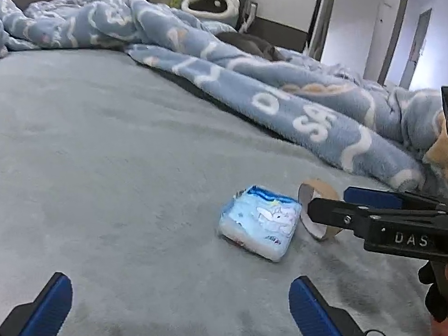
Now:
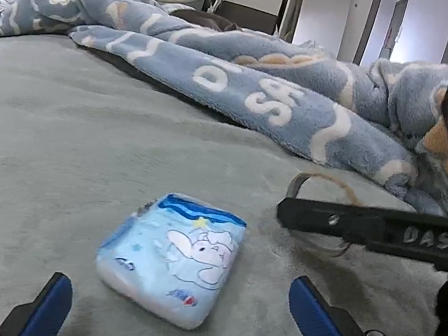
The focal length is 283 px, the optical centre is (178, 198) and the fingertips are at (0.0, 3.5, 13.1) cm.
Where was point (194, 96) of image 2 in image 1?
[254, 117]
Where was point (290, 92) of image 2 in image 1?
[326, 116]
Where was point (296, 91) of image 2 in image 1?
[330, 114]
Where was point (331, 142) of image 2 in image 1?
[357, 156]
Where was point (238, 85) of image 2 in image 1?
[287, 109]
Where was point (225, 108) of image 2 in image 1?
[277, 127]
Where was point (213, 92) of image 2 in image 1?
[268, 115]
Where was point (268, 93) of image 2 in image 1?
[309, 117]
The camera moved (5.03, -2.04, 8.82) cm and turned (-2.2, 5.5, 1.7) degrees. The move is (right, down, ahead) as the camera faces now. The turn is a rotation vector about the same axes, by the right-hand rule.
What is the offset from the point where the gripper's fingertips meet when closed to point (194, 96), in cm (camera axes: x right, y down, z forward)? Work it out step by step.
In image 1: (254, 117)
Lens distortion: too large to triangulate
Estimated depth ≈ 31.8 cm
Right of the camera ≈ 1.9 cm
Down from the camera ≈ -12.1 cm
From the fingertips = (right, down, depth) - fingertips = (1.9, -12.1, 31.8) - (0.0, 3.5, 13.1) = (1.9, -15.6, 18.7) cm
If I closed now, would that point be between the fingertips? no
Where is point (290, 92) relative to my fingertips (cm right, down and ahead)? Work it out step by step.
In image 1: (326, 116)
Lens distortion: too large to triangulate
Estimated depth ≈ 29.2 cm
Right of the camera ≈ 12.9 cm
Down from the camera ≈ -12.2 cm
From the fingertips = (right, down, depth) - fingertips = (12.9, -12.2, 29.2) - (0.0, 3.5, 13.1) = (12.9, -15.7, 16.1) cm
If I closed now, would that point be between the fingertips? no
